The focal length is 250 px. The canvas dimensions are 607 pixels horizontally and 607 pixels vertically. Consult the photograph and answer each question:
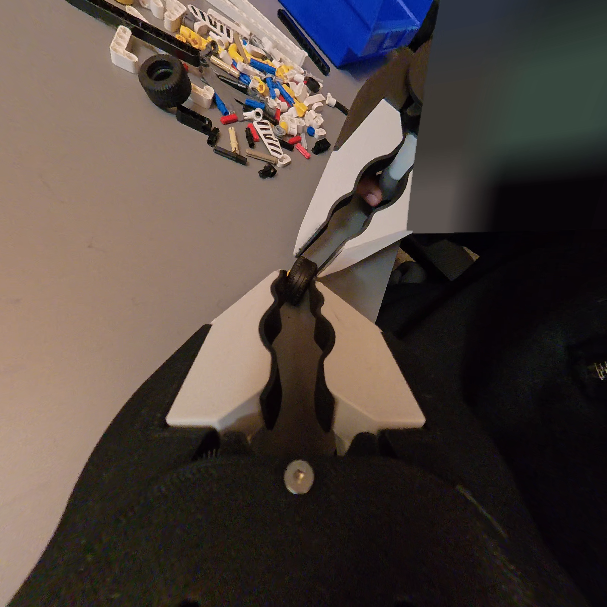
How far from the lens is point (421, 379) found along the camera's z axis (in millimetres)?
75

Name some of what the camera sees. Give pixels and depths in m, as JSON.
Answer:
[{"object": "blue bin", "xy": [354, 26], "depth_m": 0.288}, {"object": "yellow hub", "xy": [300, 279], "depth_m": 0.148}, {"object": "large black tyre", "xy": [164, 82], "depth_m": 0.162}, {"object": "grey table", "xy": [98, 229], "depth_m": 0.133}]

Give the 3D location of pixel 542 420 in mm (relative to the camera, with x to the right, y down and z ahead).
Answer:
(123, 60, 131)

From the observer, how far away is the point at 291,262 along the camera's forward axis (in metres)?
0.19

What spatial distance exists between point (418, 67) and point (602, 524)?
233 mm

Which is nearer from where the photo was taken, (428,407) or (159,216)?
(428,407)

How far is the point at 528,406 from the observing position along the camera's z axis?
0.454 ft

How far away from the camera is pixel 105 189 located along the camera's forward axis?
0.14 metres

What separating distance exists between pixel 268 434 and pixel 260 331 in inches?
2.99

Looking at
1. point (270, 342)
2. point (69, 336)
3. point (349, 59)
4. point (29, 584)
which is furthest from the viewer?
point (349, 59)

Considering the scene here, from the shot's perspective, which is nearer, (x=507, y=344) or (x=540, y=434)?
(x=540, y=434)

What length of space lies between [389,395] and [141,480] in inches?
2.40

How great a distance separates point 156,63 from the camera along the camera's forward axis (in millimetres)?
167

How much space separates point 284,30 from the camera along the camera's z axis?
11.63 inches

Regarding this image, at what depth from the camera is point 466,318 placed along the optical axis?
7.70 inches

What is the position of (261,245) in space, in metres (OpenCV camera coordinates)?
(-0.029, -0.041, 0.178)

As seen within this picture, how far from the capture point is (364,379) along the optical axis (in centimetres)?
7.5

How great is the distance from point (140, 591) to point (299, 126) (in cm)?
28.0
